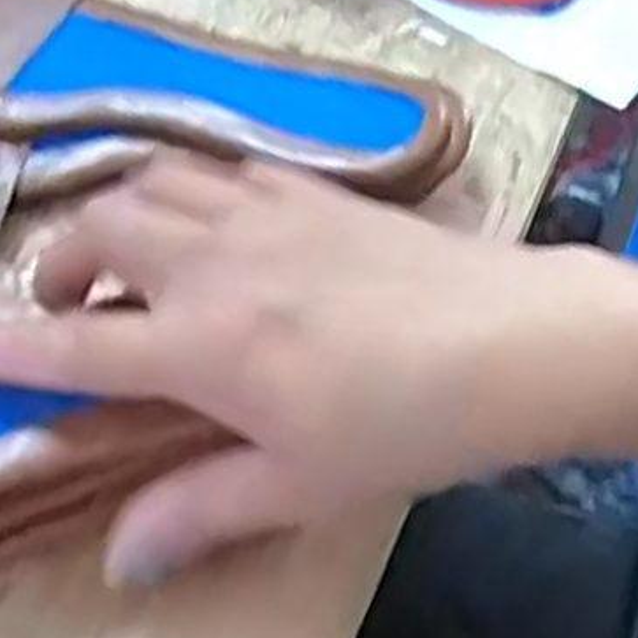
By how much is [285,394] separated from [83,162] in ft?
0.49

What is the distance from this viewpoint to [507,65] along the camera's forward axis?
1.528 feet

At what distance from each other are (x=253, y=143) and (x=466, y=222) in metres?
0.08

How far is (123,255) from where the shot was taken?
34.7 cm

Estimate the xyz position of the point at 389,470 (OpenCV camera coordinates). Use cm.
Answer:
(1.7, 3.7, 31.3)

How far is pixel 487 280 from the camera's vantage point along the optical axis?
318 millimetres

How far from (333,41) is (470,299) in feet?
0.64

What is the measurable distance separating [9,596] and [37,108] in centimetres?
16.4

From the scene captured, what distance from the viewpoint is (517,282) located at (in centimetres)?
31.7

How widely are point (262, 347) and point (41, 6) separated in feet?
0.69

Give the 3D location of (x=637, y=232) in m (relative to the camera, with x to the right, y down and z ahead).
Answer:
(0.314, -0.085, 1.238)

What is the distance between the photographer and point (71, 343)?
1.067ft

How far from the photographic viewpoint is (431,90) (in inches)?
16.91

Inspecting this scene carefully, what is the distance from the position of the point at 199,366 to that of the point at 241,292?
0.02 metres

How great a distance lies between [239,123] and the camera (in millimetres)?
427

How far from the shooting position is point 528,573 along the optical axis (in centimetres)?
51.8

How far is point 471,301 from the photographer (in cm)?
31.3

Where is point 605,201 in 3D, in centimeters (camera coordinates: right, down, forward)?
(29.1, -11.9, 127.3)
